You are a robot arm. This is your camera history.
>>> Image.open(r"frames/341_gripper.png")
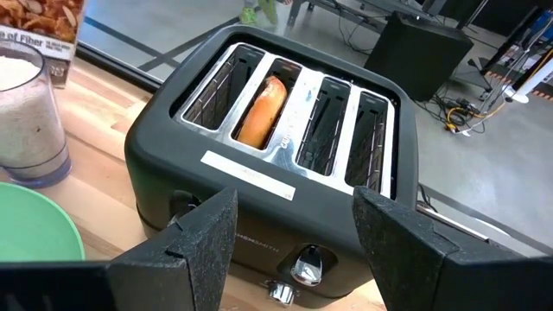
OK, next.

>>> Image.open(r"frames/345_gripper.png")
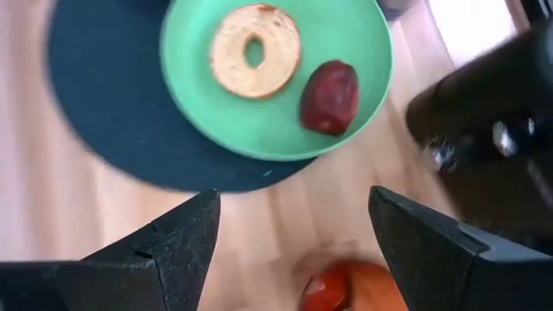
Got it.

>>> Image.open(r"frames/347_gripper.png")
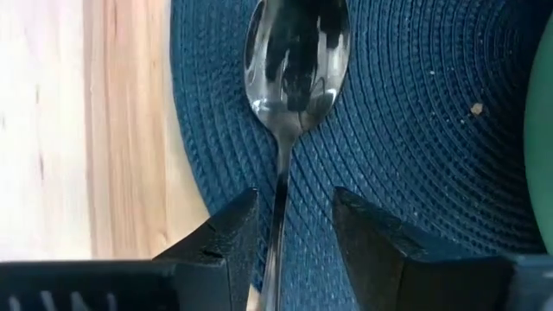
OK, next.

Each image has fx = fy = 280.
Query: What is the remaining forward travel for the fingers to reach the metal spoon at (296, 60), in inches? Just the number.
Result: 1.0
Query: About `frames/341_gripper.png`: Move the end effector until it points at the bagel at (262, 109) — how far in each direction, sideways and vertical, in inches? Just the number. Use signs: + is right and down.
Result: -1.0, -0.1
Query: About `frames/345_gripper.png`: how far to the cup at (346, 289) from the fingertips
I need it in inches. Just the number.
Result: 9.2
